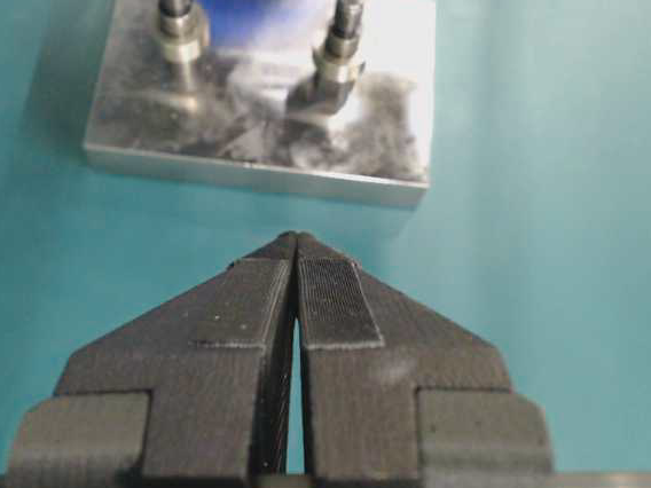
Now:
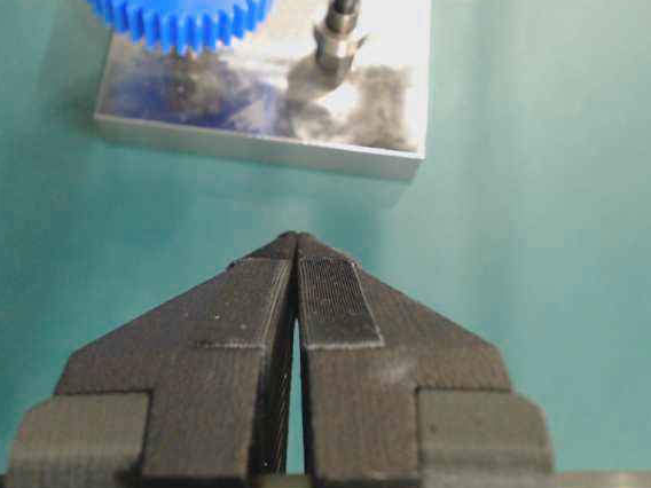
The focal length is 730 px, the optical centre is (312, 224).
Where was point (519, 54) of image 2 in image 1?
[528, 73]
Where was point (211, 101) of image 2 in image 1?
[205, 129]
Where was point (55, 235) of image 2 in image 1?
[43, 271]
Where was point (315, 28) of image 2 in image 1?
[314, 52]
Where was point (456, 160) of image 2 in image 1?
[463, 187]
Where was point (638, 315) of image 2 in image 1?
out of view
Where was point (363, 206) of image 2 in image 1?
[366, 237]
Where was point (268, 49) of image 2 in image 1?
[264, 74]
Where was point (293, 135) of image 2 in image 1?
[293, 165]
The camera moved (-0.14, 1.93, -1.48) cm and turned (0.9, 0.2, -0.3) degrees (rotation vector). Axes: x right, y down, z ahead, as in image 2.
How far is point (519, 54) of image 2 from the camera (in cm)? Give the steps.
Same point in image 1: (528, 73)
Lens distortion: small
With the camera's turn undone = (528, 73) rotated by (-0.9, -0.2, 0.3) degrees = (525, 86)
Parallax in y = 86 - 54 = 32 px
Pixels from centre = 86 - 224 = -138 px
Depth = (focal length × move down - pixels from centre × move ahead) / parallax = (730 × 1.93 - (-138) × (-1.48)) / 32 = (1408.9 - 204.24) / 32 = 1204.66 / 32 = 37.6 cm
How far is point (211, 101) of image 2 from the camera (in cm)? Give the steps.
Same point in image 1: (205, 129)
Lens distortion: small
With the camera's turn undone = (205, 129) rotated by (-0.9, -0.2, 0.3) degrees = (203, 140)
Parallax in y = 140 - 101 = 39 px
Pixels from centre = 140 - 224 = -84 px
Depth = (focal length × move down - pixels from centre × move ahead) / parallax = (730 × 1.93 - (-84) × (-1.48)) / 39 = (1408.9 - 124.32) / 39 = 1284.58 / 39 = 32.9 cm
